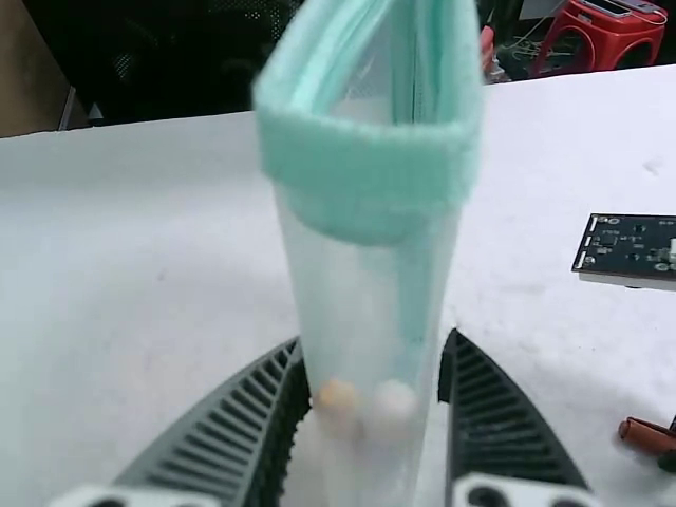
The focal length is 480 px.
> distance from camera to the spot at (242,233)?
around 0.374 meters
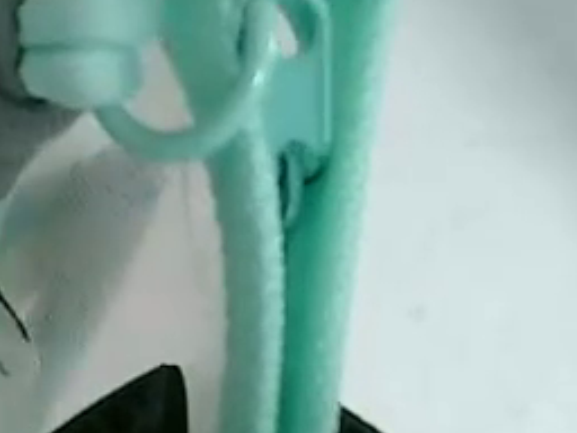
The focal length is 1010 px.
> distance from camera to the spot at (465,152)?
around 0.422 meters
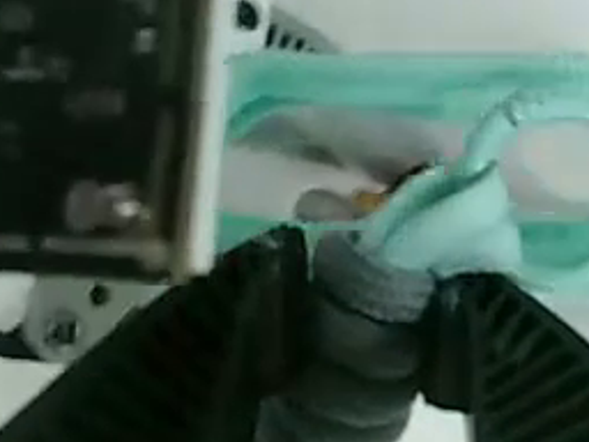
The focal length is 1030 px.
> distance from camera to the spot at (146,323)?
around 0.117 meters
